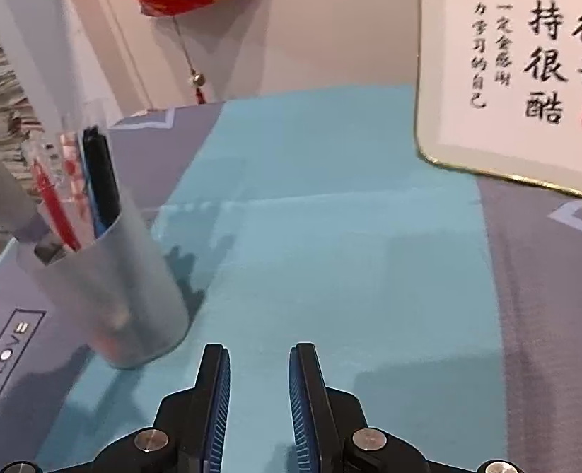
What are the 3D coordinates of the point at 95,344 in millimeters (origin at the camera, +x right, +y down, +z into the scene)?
(-114, 64, 233)

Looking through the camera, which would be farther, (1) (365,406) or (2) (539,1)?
(2) (539,1)

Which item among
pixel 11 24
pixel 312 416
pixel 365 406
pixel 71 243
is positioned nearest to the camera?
pixel 312 416

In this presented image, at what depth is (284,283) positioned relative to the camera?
10.73 inches

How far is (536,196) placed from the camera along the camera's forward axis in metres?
0.277

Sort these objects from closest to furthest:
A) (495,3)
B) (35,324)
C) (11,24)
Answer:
(495,3) < (35,324) < (11,24)

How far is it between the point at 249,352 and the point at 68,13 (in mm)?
660

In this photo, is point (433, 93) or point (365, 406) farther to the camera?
point (433, 93)

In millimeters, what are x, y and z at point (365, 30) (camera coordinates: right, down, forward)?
(113, -302, 586)

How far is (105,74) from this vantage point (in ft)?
2.219

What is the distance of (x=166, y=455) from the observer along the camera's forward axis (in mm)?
72

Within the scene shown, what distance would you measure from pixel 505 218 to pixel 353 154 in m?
0.140

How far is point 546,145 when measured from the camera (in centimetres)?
26.9

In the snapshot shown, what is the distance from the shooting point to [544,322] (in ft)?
0.687

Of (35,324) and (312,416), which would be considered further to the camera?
(35,324)

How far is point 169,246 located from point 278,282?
99 millimetres

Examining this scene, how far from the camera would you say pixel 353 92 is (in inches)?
17.35

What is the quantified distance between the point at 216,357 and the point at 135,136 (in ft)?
1.441

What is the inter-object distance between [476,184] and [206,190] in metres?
0.219

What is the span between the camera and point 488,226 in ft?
0.883

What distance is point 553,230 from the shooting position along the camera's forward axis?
0.830ft

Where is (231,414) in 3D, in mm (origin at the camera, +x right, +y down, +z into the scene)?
(-30, 93, 212)

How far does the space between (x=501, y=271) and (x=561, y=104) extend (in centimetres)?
13.1
